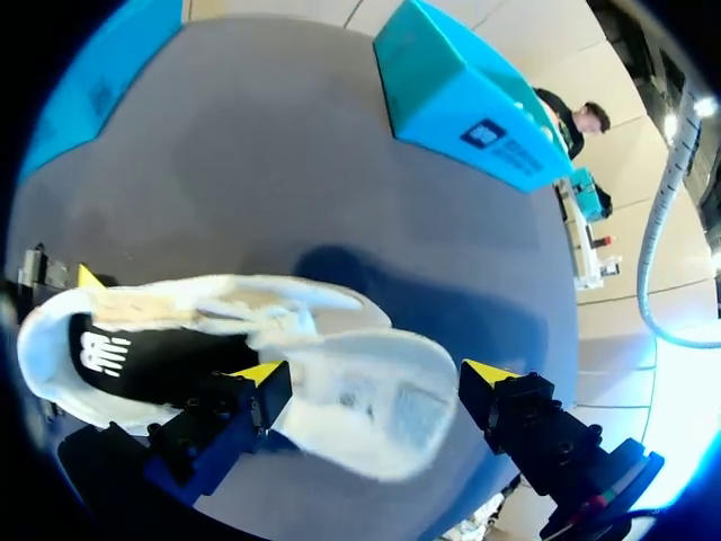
**What's the distance from my viewpoint to the spot at <285, 167>, in millimetres? Roughly is fine. Answer in a sentence.**
It's about 200 mm away.

**What's the distance from my viewpoint to the spot at <508, 381>, in millimetres? Roughly is fine. Answer in a sentence.**
It's about 76 mm away.

**What's the distance from my viewpoint to the spot at <439, 183>, in millimetres? Roughly is fine. Answer in a sentence.**
It's about 296 mm away.

